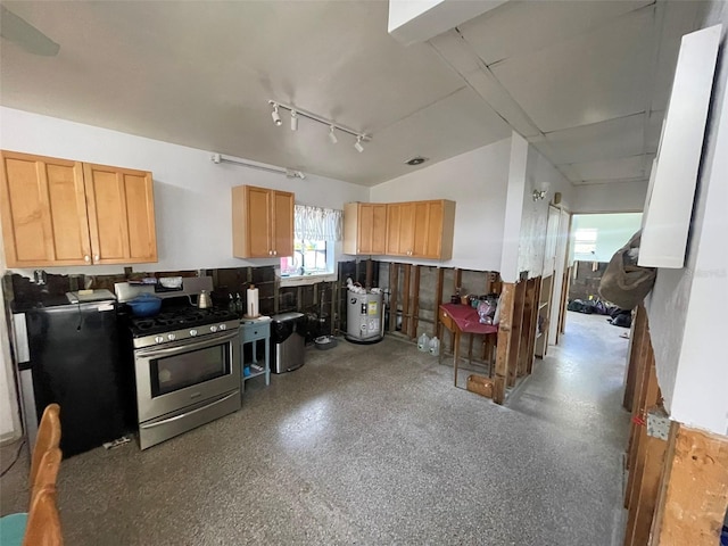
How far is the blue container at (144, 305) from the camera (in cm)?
268.0
